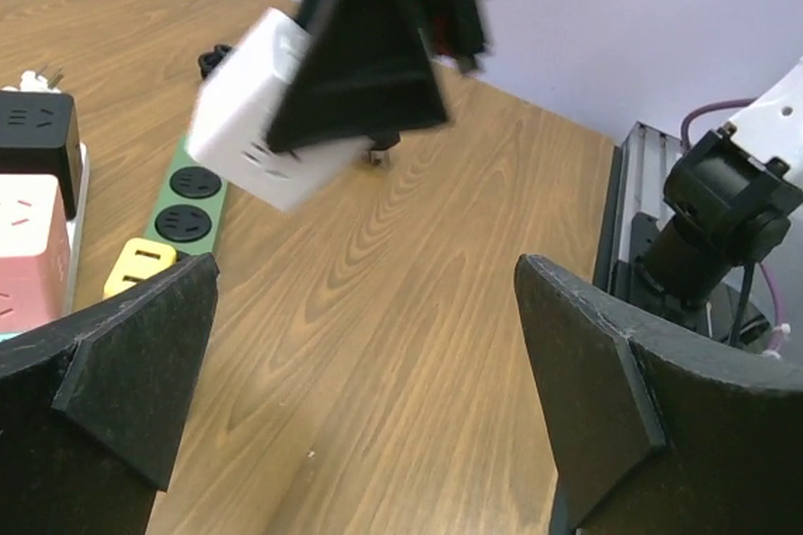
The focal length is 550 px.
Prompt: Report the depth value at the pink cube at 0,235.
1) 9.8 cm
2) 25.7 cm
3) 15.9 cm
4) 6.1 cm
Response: 2

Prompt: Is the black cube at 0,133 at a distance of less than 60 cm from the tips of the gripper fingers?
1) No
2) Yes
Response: 2

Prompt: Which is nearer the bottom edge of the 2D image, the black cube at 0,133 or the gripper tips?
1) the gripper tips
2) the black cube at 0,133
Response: 1

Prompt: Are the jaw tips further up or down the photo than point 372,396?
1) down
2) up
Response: 2

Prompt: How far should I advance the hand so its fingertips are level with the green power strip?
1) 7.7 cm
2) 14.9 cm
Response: 2

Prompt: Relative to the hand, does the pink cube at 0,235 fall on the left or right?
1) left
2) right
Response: 1

